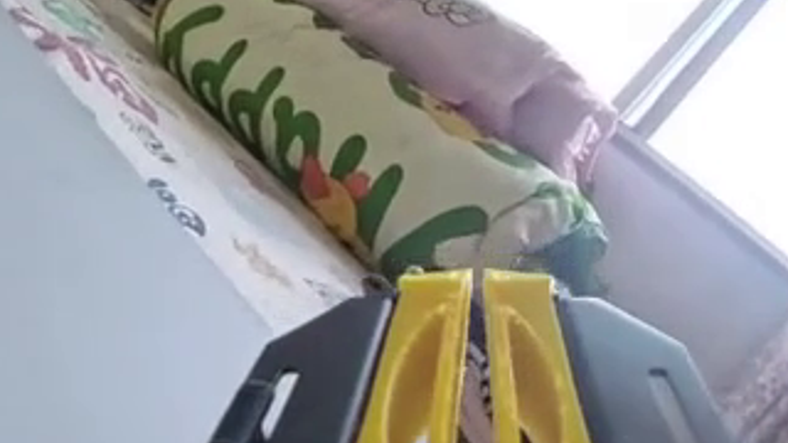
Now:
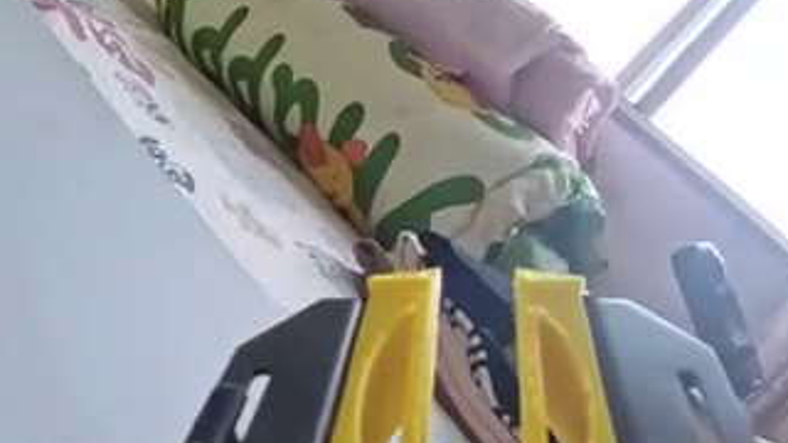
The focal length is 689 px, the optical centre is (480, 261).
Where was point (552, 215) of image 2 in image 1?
[555, 243]
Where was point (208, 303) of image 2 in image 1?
[214, 346]
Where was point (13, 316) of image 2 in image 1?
[43, 381]
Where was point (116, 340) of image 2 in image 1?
[146, 400]
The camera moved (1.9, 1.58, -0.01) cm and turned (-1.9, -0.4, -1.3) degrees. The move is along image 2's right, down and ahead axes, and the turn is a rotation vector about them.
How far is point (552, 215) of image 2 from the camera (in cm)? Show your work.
Same point in image 1: (555, 243)
Lens distortion: small
With the camera's turn undone = (555, 243) rotated by (1.9, 0.4, 1.3) degrees = (561, 222)
Shift in x = 561 − 552 = 9 px, too small to triangulate
Depth ≈ 148.0 cm
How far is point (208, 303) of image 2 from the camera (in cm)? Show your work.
Same point in image 1: (214, 346)
Lens distortion: too large to triangulate
Depth ≈ 46.5 cm
